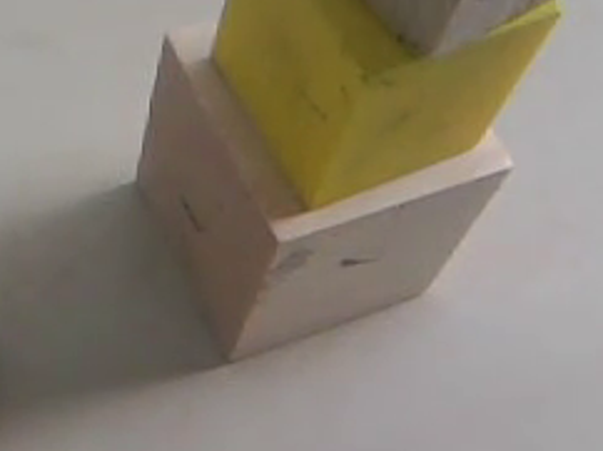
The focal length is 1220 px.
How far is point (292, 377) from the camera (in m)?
0.410
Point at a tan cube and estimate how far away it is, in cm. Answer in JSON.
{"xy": [282, 272], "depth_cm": 35.9}
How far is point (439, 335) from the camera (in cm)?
42.5
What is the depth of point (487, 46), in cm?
30.2
